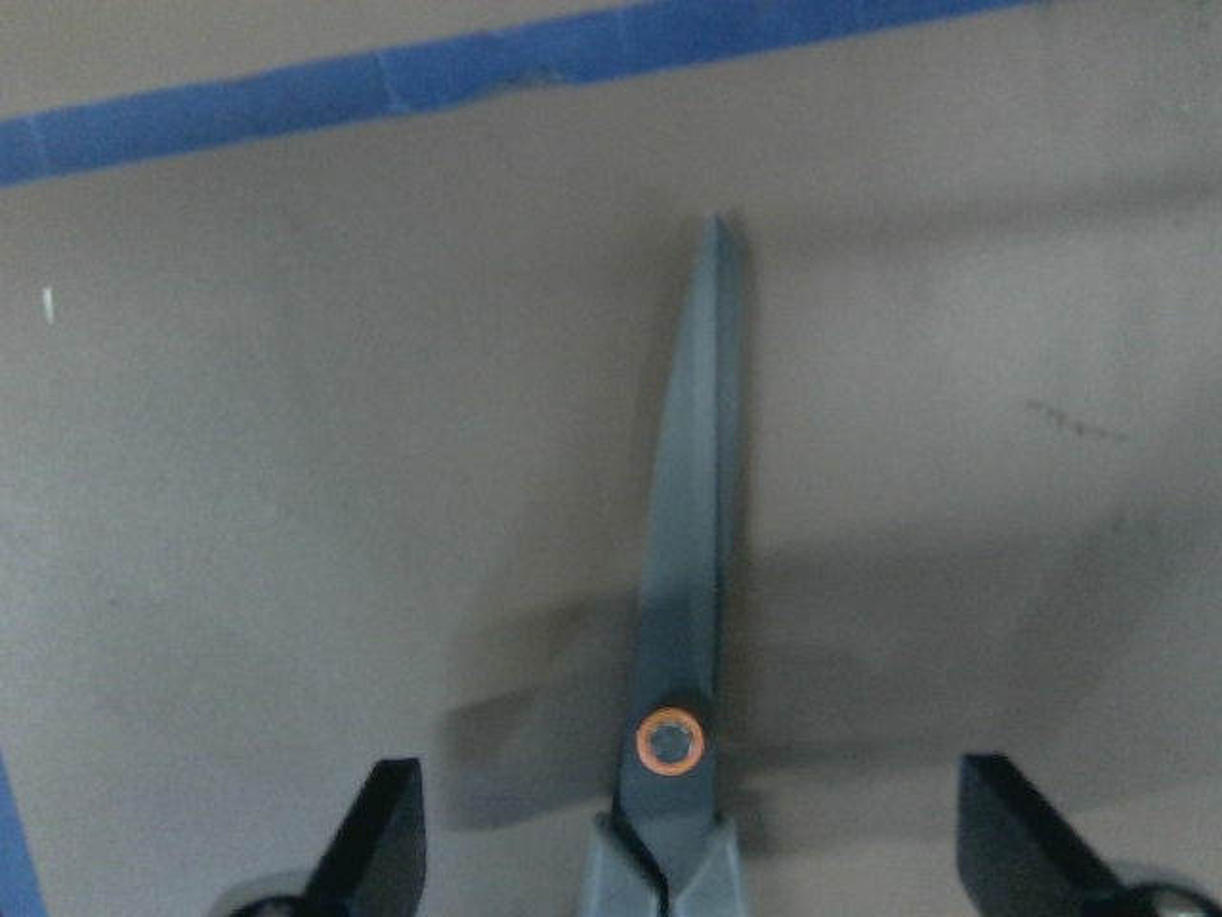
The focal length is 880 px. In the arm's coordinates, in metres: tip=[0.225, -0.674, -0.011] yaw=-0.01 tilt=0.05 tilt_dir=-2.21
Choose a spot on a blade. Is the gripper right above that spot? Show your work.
Blade: at (669, 812)
Spot straight below the gripper: (684, 779)
Gap right in the image ≈ -0.003 m
Gap up in the image ≈ 0.002 m
Image right, in the arm's axes = (cos(yaw), sin(yaw)) = (cos(-0.01), sin(-0.01)) = (1.000, -0.010)
Image up, in the arm's axes = (-sin(yaw), cos(yaw)) = (0.010, 1.000)
Move = gap right · image right + gap up · image up = -0.003 · (1.000, -0.010) + 0.002 · (0.010, 1.000) = (-0.003, 0.002) m
Target = tip + move = (0.225, -0.674) + (-0.003, 0.002) = (0.222, -0.672) m
Length of the move = √((-0.003)² + 0.002²) = 0.004 m
Lined up (within 0.02 m)? 0.004 < 0.02, so yes
